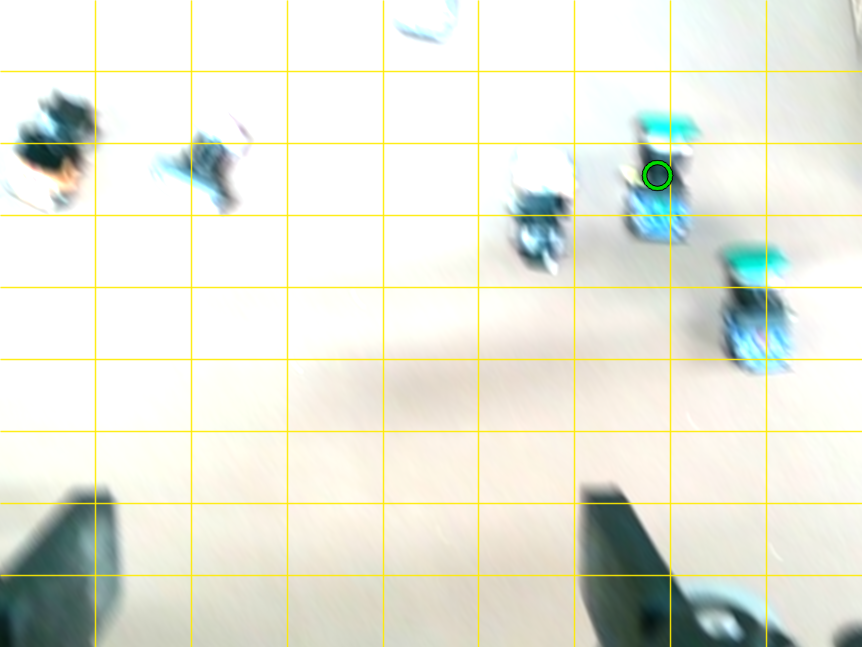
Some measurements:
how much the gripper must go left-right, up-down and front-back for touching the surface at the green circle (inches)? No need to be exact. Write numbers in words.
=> Seven inches right / two inches up / fifteen inches forward.
